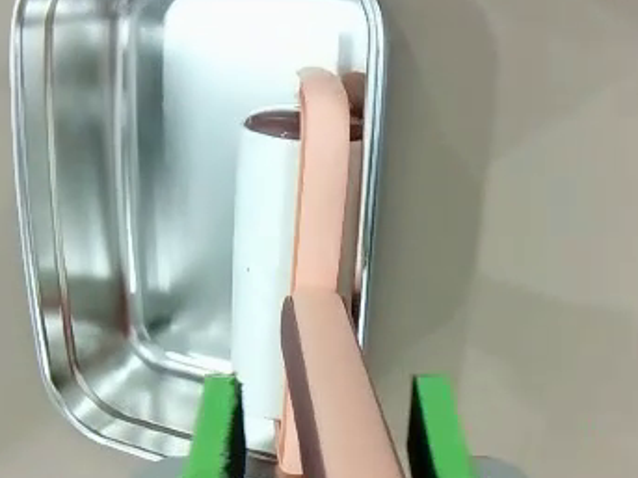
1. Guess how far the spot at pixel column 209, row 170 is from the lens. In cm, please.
26.1 cm
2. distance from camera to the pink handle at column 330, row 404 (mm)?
137 mm
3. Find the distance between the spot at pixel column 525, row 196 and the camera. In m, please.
0.225 m
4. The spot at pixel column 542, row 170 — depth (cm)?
22.0 cm
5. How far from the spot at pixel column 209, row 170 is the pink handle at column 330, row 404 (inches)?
5.7 in
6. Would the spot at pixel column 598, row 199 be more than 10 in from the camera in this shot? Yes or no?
no
